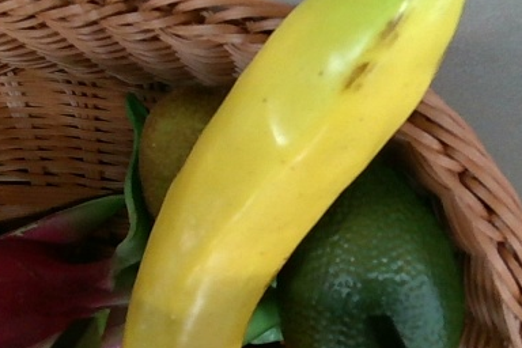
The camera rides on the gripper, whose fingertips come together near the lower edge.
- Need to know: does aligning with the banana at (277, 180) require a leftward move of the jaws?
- nope
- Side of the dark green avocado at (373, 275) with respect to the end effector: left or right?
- right
